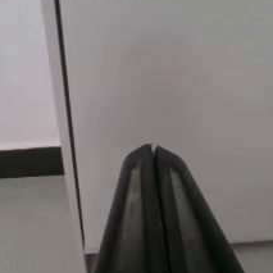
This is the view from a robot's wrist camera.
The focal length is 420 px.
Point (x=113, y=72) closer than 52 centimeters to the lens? yes
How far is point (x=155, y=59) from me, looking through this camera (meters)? It's roughly 0.299 meters from the lens.
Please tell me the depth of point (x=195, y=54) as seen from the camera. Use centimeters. Maybe 30.2 centimeters.
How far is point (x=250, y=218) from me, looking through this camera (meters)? Point (x=250, y=218) sits about 0.453 meters away.
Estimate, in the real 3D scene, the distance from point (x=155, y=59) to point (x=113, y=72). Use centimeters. It comes to 3.1 centimeters.
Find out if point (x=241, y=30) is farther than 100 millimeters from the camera yes
